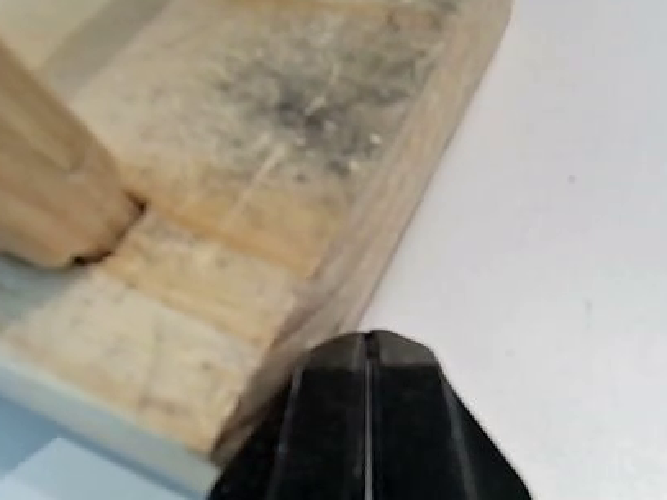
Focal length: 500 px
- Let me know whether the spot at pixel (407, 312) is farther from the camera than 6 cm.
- yep
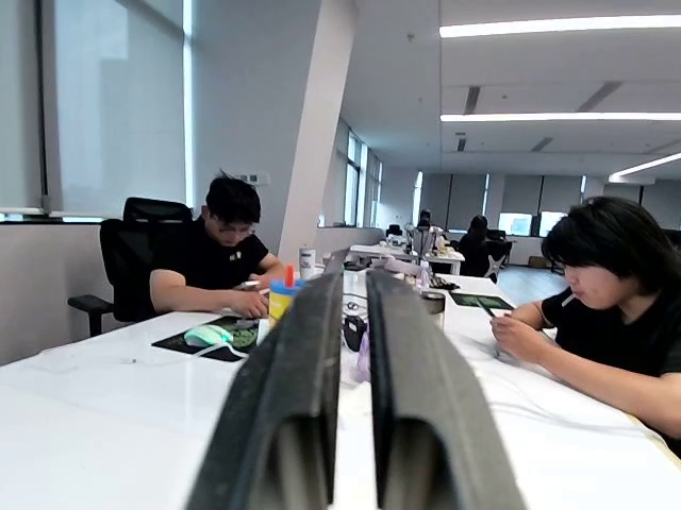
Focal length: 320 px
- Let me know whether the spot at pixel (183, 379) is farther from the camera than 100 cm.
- nope
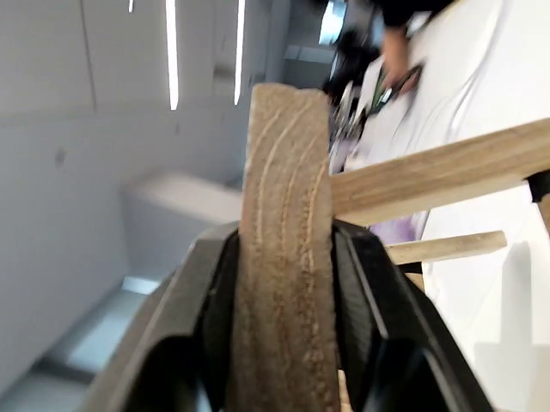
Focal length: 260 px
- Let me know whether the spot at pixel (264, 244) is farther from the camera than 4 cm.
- yep
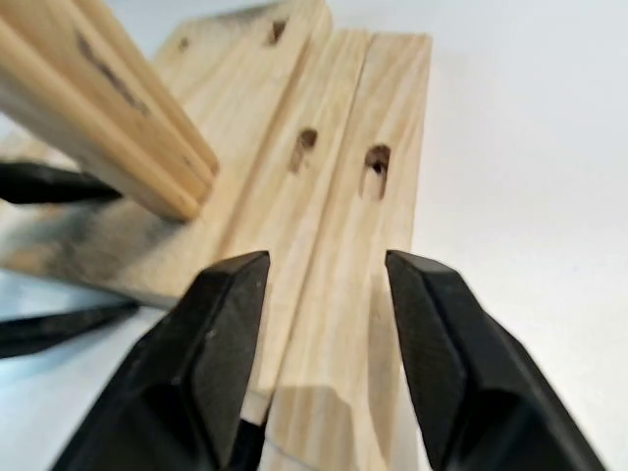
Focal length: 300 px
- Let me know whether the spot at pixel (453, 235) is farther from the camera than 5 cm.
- yep
